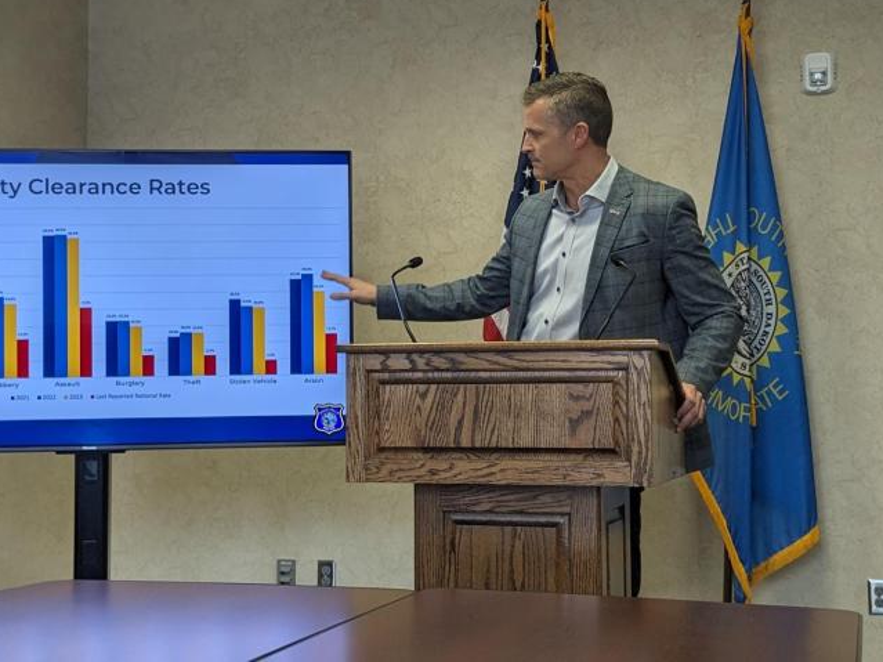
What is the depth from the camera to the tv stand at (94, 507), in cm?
363.7
